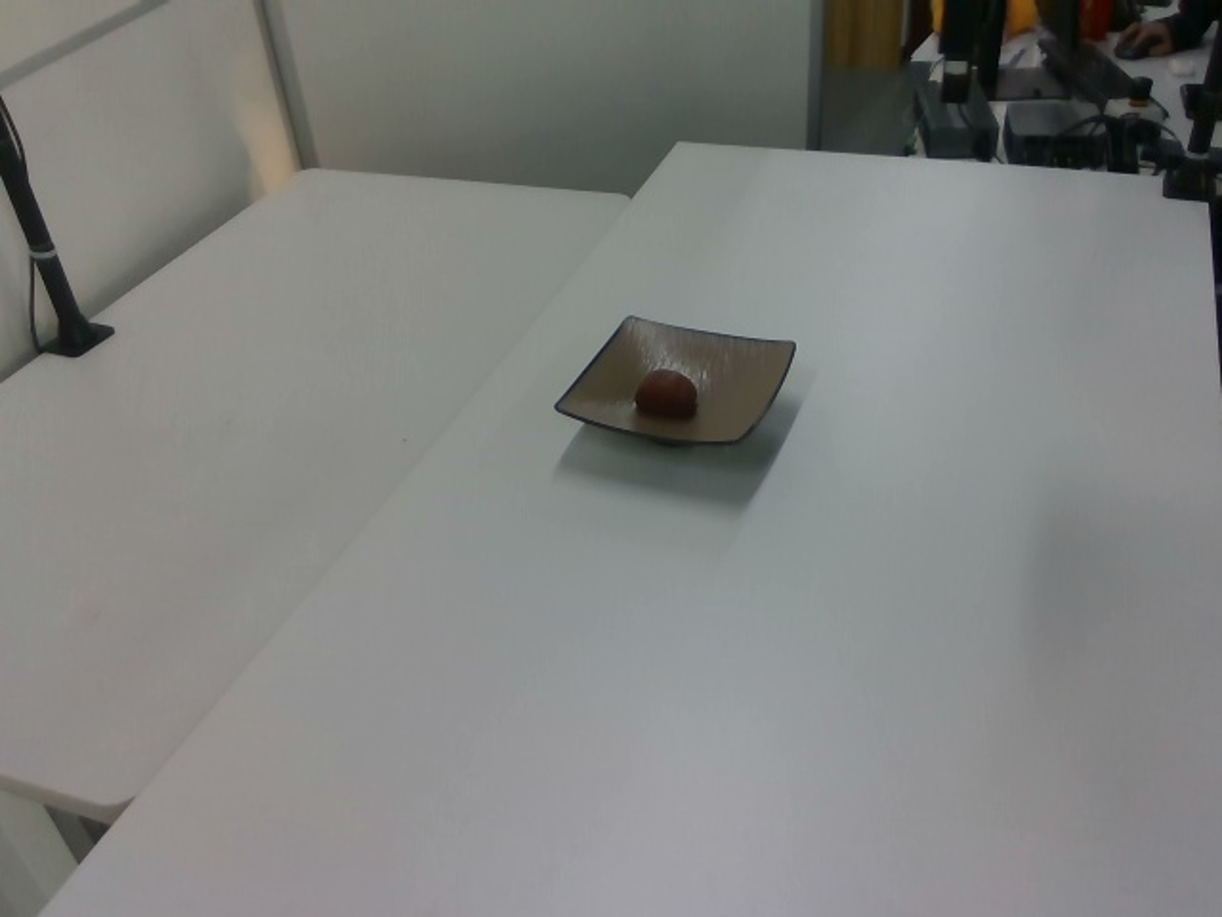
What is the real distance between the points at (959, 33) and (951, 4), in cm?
12.7
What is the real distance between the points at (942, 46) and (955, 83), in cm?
4.0
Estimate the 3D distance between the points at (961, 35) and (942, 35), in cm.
12.2
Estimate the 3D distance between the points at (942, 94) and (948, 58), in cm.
3.0
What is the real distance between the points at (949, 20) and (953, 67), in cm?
4.7
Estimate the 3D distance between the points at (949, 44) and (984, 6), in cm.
4.5
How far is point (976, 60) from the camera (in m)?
1.006
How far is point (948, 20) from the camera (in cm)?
88.6
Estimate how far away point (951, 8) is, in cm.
88.1
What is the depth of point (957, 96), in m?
0.933
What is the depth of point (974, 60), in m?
1.007
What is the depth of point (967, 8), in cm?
87.7
